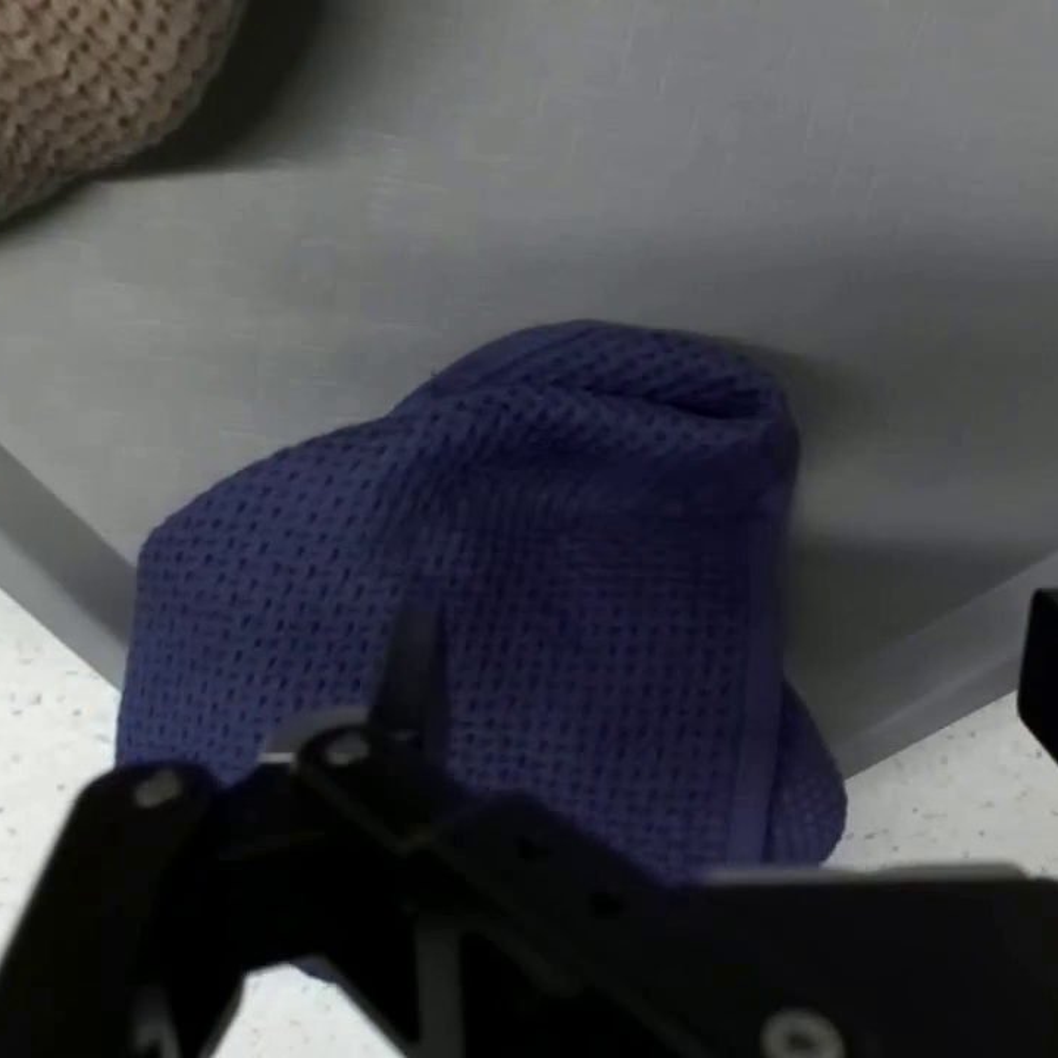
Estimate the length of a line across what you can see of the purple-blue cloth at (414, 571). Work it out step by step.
True size ~ 14.0 cm
Edge pixels: (151, 536), (779, 620)
Size in pixels = sqrt((779 - 151)**2 + (620 - 536)**2) = 634 px
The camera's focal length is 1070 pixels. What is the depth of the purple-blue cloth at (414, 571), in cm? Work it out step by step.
Distance = focal length * true size / size in pixels = 1070 * 14.0 / 634 = 23.6 cm
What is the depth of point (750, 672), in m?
0.225
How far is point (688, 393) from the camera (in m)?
0.230
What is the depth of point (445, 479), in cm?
23.3
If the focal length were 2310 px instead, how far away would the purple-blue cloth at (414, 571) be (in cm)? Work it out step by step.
Distance = focal length * true size / size in pixels = 2310 * 14.0 / 634 = 51.0 cm
